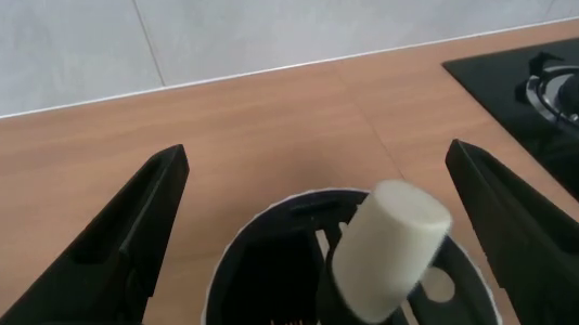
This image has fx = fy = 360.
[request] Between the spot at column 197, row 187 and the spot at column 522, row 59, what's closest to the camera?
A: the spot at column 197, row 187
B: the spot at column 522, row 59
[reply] A
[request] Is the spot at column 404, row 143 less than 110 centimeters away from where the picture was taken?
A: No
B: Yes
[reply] B
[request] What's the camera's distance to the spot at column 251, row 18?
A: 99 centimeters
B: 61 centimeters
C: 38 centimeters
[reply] B
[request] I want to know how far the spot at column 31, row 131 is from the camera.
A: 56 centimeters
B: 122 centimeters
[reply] A
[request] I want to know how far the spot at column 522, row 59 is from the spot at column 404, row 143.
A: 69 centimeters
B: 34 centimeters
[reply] B
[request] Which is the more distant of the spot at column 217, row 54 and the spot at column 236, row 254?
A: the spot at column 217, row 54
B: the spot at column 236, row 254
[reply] A
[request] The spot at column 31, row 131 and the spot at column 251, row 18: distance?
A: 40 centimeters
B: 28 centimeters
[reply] A
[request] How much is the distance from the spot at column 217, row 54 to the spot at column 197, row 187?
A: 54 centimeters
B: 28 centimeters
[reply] B
